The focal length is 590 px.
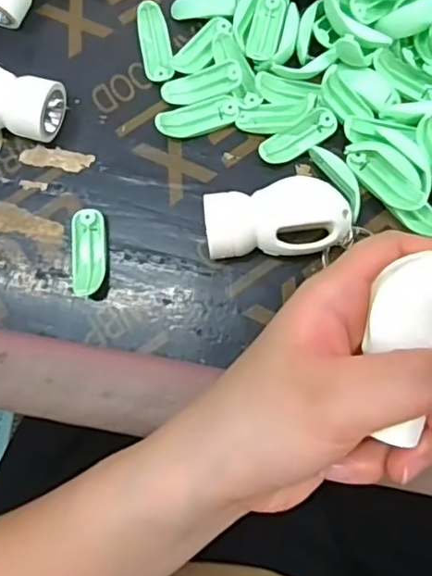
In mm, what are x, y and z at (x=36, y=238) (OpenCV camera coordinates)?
(-88, -26, 291)

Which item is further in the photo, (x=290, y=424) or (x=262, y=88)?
(x=262, y=88)

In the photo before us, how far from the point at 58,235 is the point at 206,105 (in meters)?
0.098

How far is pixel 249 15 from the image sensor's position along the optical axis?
284mm

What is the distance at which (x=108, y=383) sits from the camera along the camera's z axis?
274 millimetres

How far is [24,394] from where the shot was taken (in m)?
0.276

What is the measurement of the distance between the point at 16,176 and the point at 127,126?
61 millimetres

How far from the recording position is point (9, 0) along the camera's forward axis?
0.283m

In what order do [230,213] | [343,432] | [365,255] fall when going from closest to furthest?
[343,432], [365,255], [230,213]

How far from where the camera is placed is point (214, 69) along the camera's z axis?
287mm

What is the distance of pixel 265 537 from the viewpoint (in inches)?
14.51

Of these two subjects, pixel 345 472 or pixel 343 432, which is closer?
pixel 343 432

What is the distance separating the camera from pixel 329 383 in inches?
7.81

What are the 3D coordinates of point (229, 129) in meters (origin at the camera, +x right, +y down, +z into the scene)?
(0.007, -0.082, 0.291)

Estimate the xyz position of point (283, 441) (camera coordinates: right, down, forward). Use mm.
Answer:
(22, 48, 205)

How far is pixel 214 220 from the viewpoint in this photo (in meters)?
0.260

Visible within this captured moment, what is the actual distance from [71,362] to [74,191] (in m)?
0.082

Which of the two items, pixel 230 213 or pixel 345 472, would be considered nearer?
pixel 345 472

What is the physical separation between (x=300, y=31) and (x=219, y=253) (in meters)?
0.123

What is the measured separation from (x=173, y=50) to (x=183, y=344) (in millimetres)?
150

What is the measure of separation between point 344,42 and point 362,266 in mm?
112

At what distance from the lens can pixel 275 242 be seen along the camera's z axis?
26.3 cm

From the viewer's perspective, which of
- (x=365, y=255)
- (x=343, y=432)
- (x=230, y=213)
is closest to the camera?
(x=343, y=432)
